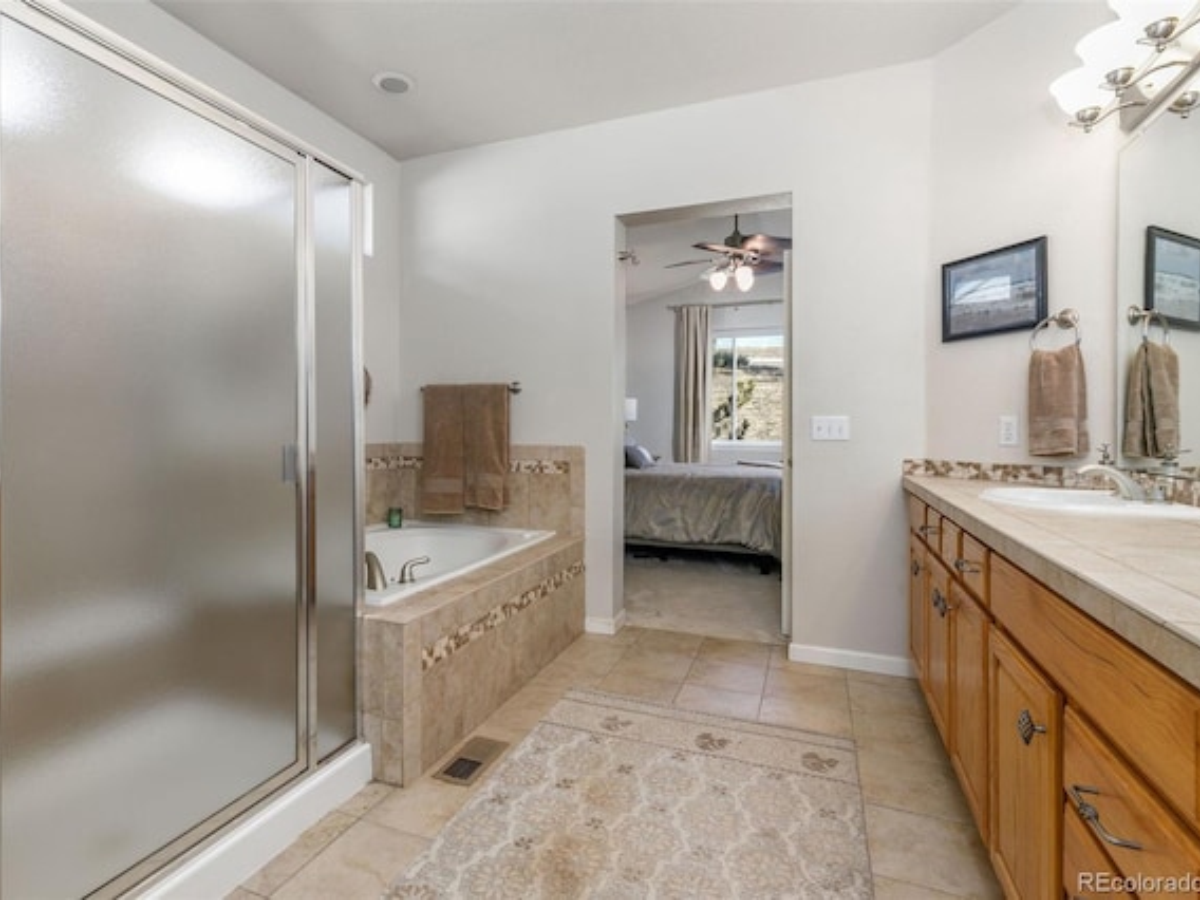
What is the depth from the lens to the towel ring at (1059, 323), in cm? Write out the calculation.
Edges: (1030, 334), (1081, 334)
Physical size parallel to the image plane ≈ 18.4 cm
Size in pixels = 1081 − 1030 = 51 px
Focal length ≈ 630 px
Distance from the camera = focal length × physical size ÷ size in pixels = 630 × 18.4 ÷ 51 = 227.3 cm
